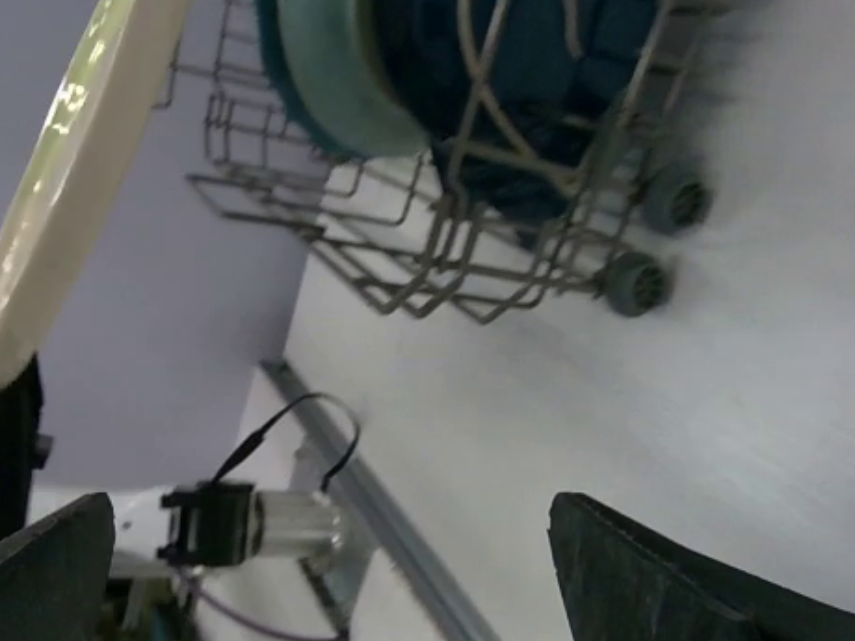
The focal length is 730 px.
Q: how far to the plate at pixel <322, 21> from the fingertips
Tell me briefly.
A: approx 0.314 m
